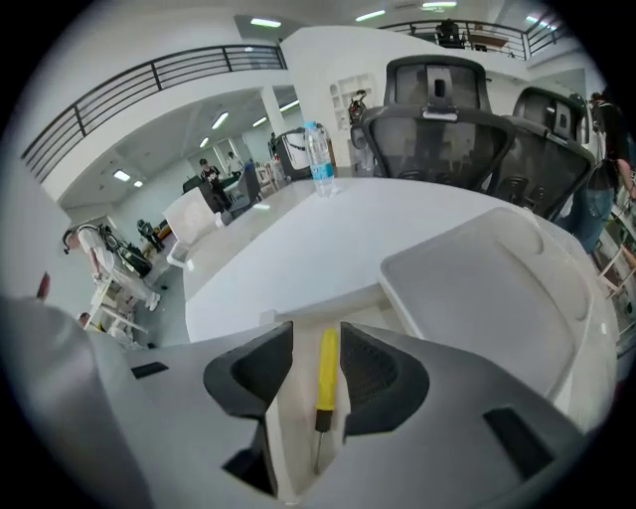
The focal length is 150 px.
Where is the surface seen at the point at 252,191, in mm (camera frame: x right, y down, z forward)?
(-807, -734, 1684)

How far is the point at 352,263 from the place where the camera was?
0.807 ft

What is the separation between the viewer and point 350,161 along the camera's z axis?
9.570ft

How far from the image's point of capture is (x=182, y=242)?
1195 mm

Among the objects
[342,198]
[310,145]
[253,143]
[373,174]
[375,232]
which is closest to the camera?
[375,232]

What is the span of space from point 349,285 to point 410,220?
0.203m

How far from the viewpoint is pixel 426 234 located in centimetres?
24.9

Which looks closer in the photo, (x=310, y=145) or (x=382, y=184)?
(x=310, y=145)

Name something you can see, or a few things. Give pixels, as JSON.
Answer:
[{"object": "white container", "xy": [289, 437]}, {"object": "screwdriver", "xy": [326, 369]}]

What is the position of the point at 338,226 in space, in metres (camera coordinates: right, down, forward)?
(0.044, -0.056, 0.333)

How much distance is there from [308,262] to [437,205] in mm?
339

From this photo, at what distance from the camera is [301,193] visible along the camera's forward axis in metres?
0.561

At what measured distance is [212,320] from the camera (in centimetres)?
23.5

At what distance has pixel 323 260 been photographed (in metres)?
0.269

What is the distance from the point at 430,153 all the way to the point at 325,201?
0.436 metres

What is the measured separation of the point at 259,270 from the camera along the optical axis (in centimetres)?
29.8

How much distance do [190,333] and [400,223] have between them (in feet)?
1.598

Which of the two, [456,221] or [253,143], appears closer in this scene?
[456,221]
